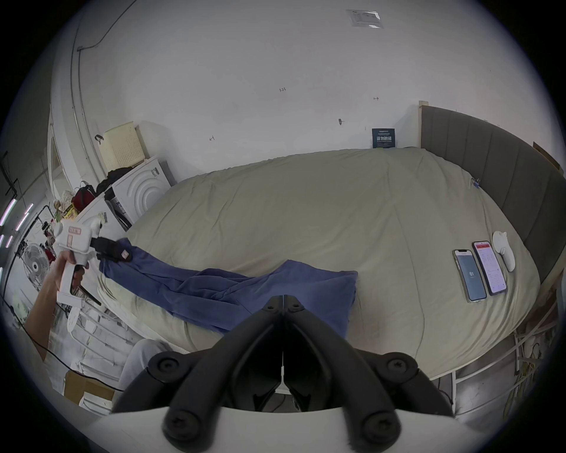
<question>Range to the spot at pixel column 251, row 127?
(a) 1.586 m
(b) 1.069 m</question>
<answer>b</answer>
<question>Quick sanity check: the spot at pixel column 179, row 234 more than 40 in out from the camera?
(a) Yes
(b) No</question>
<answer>b</answer>
